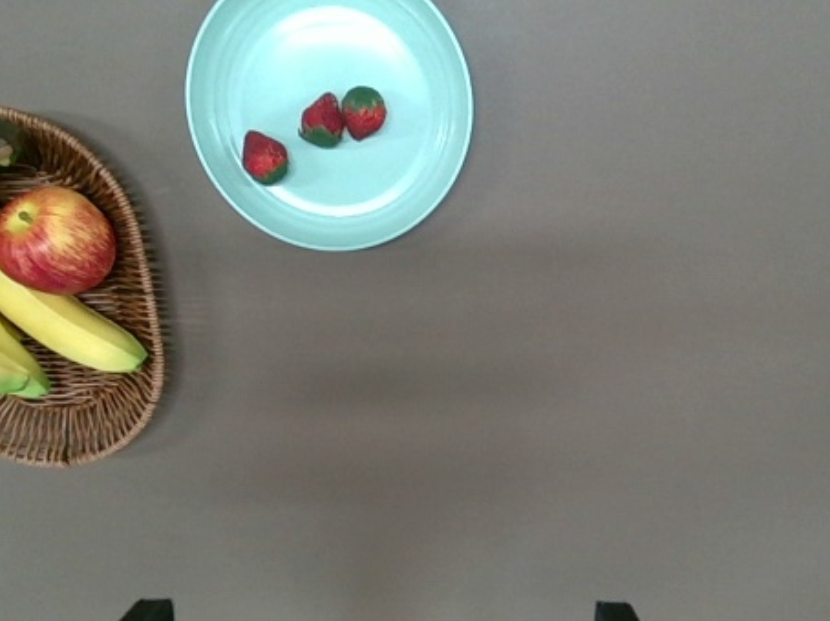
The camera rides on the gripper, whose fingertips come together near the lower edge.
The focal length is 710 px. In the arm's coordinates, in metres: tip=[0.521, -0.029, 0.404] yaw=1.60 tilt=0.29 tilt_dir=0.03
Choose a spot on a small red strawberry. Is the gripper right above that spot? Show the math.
Small red strawberry: pixel (362, 105)
Where the gripper would land: (415, 233)
Error right in the image ≈ -0.033 m
Error up in the image ≈ 0.097 m
Image right, in the arm's axes = (cos(yaw), sin(yaw)) = (cos(1.60), sin(1.60)) = (-0.029, 1.000)
Image up, in the arm's axes = (-sin(yaw), cos(yaw)) = (-1.000, -0.029)
Move = error right × image right + error up × image up = -0.033 × (-0.029, 1.000) + 0.097 × (-1.000, -0.029) = (-0.096, -0.036) m
Target = tip + move = (0.521, -0.029) + (-0.096, -0.036) = (0.425, -0.065) m
Length of the move = √((-0.096)² + (-0.036)²) = 0.103 m
Lined up (within 0.02 m)? 0.103 ≥ 0.02, so no
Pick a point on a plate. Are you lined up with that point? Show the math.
Plate: pixel (313, 22)
Where the gripper would land: (415, 233)
Error right in the image ≈ -0.067 m
Error up in the image ≈ 0.151 m
Image right, in the arm's axes = (cos(yaw), sin(yaw)) = (cos(1.60), sin(1.60)) = (-0.029, 1.000)
Image up, in the arm's axes = (-sin(yaw), cos(yaw)) = (-1.000, -0.029)
Move = error right × image right + error up × image up = -0.067 × (-0.029, 1.000) + 0.151 × (-1.000, -0.029) = (-0.149, -0.071) m
Target = tip + move = (0.521, -0.029) + (-0.149, -0.071) = (0.372, -0.100) m
Length of the move = √((-0.149)² + (-0.071)²) = 0.165 m
Lined up (within 0.02 m)? 0.165 ≥ 0.02, so no
